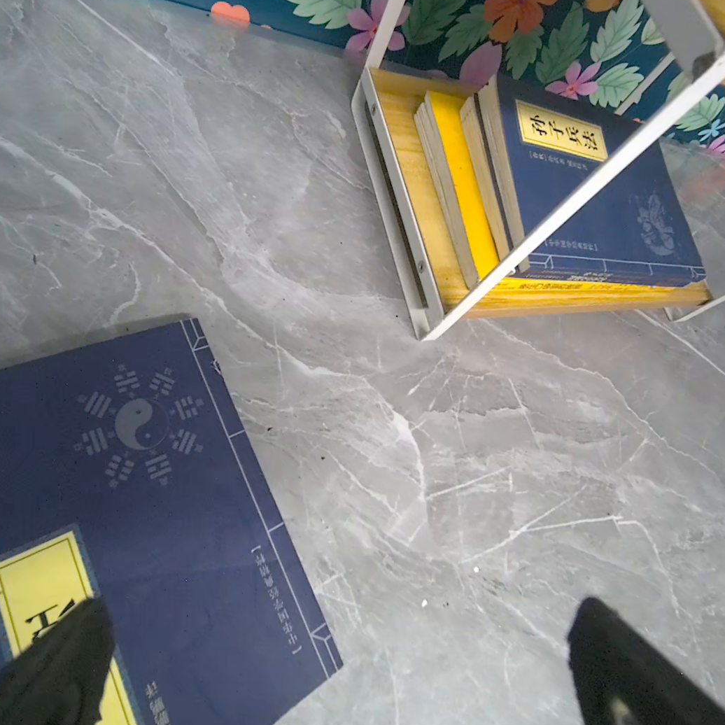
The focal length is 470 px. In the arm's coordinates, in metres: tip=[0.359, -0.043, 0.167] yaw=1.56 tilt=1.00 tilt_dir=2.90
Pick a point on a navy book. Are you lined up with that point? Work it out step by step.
Navy book: pixel (134, 516)
Going straight down, the gripper lands at: (231, 631)
Offset right in the picture ~ -0.049 m
Offset up in the picture ~ 0.044 m
Picture right, in the arm's axes = (cos(yaw), sin(yaw)) = (cos(1.56), sin(1.56)) = (0.011, 1.000)
Picture up, in the arm's axes = (-sin(yaw), cos(yaw)) = (-1.000, 0.011)
Move = offset right * picture right + offset up * picture up = -0.049 * (0.011, 1.000) + 0.044 * (-1.000, 0.011) = (-0.045, -0.049) m
Target = tip + move = (0.359, -0.043) + (-0.045, -0.049) = (0.314, -0.092) m
Distance to move = sqrt((-0.045)**2 + (-0.049)**2) = 0.067 m
Lined up (within 0.02 m)? 0.067 >= 0.02, so no
